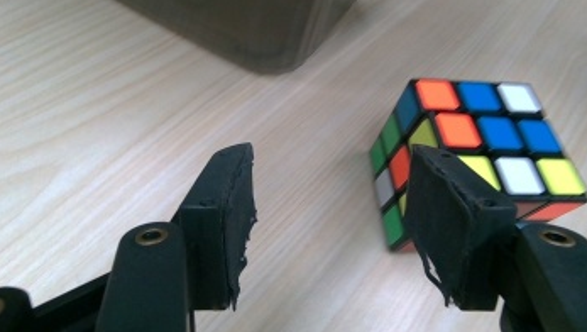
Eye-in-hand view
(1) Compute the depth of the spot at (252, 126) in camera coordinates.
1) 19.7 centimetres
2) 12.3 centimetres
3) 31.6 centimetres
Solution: 1
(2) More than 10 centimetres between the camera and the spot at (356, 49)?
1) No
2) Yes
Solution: 2
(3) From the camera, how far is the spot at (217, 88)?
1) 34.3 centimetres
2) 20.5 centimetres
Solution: 2
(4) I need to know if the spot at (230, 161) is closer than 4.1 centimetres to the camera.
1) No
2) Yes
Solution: 1
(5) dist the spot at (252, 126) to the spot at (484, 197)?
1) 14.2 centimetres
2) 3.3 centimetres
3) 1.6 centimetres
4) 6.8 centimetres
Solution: 1
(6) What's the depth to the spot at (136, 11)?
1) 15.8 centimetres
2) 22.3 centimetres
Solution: 2
